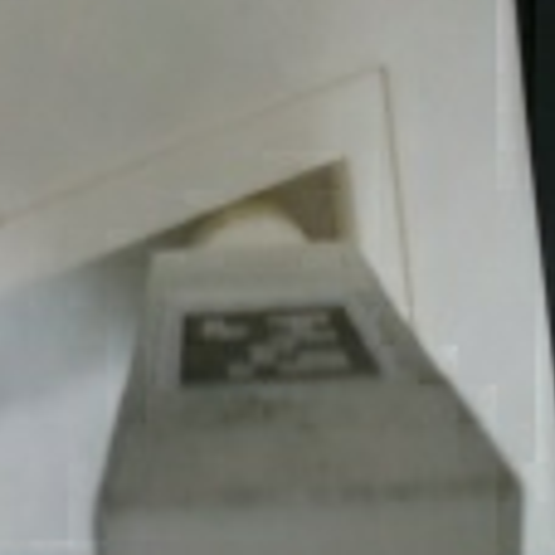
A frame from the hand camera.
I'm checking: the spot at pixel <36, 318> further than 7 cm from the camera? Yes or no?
Yes

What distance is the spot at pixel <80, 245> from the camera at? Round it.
About 12 cm

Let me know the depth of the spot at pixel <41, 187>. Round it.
About 11 cm

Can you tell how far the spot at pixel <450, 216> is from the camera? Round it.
About 12 cm

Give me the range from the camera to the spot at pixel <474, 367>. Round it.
About 12 cm

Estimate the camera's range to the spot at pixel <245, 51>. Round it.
About 11 cm

